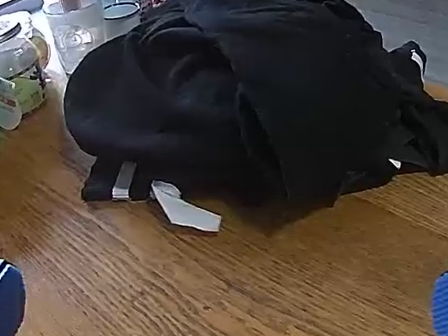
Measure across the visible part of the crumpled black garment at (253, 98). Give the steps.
Physical span ≈ 37.0 cm
Edges: (68, 130), (422, 70)
Span in the image = √((422 − 68)² + (130 − 70)²) = 359 px
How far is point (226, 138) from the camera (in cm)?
43.6
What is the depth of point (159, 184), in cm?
45.8
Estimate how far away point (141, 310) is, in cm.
35.8
